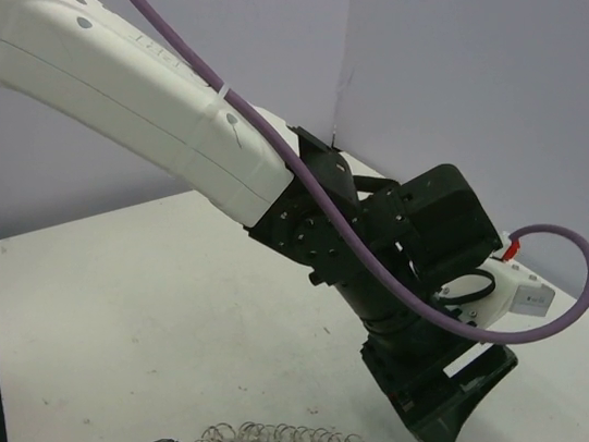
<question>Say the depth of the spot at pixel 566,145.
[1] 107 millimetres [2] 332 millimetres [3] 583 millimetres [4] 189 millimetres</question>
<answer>3</answer>
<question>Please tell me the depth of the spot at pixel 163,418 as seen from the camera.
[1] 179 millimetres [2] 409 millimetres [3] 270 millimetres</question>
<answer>2</answer>
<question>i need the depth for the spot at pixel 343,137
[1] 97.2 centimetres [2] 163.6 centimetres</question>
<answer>1</answer>
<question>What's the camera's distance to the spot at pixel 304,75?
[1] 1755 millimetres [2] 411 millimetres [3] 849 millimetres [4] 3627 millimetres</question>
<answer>3</answer>
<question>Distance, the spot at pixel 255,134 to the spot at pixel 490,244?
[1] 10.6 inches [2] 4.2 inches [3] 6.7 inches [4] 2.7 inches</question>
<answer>3</answer>
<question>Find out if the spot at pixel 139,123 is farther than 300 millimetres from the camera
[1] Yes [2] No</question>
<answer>2</answer>
